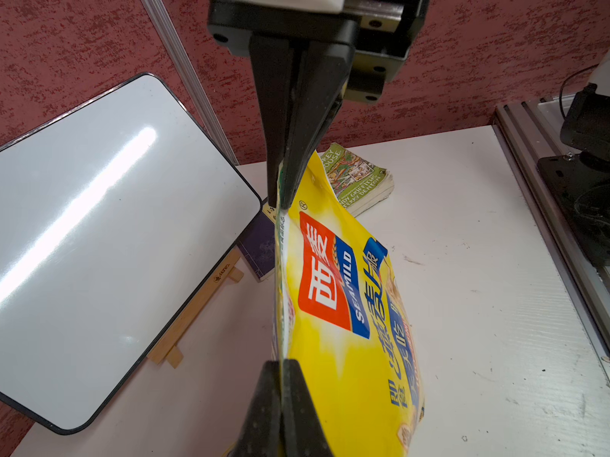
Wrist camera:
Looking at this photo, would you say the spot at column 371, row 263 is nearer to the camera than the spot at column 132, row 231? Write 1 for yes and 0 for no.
1
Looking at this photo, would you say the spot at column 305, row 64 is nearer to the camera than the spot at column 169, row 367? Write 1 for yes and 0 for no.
1
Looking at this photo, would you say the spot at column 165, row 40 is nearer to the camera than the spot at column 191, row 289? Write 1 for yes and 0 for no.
0
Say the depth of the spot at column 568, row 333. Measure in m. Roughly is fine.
0.29
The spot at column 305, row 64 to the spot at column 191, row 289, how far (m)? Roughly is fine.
0.37
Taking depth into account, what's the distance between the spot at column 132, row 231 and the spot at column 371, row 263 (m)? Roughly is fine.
0.33
